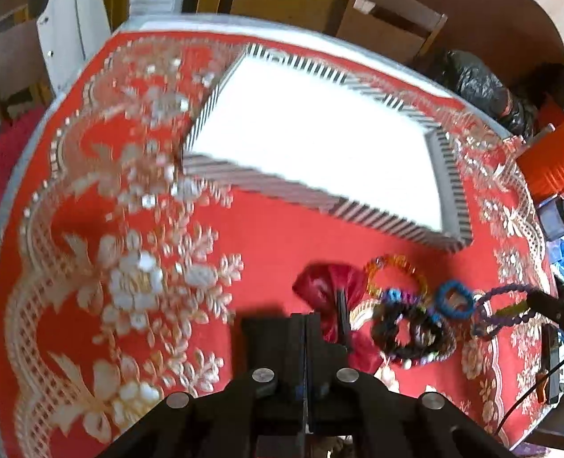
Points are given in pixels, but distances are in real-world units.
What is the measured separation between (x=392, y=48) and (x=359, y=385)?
107.0 centimetres

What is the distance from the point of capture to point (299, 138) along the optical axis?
0.305m

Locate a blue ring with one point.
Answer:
[453, 299]

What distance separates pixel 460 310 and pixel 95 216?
40.2cm

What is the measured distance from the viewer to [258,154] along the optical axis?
279 millimetres

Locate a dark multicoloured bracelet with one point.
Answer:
[413,337]

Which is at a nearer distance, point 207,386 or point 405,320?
point 207,386

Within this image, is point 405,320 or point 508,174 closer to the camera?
point 405,320

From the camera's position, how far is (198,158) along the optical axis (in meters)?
0.223

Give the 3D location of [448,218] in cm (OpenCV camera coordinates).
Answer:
(22.4, -1.8, 32.3)

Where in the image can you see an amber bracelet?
[395, 272]

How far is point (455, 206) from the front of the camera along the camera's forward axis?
0.318m

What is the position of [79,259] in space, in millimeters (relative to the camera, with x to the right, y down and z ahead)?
(-174, 21, 185)

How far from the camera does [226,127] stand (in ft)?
0.931

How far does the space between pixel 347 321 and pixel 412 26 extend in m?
1.096

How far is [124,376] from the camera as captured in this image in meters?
0.159

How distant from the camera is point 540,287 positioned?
0.354 metres

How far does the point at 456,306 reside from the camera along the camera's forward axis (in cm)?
26.8

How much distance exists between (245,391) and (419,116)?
440 mm

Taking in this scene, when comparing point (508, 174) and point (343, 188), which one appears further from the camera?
point (508, 174)
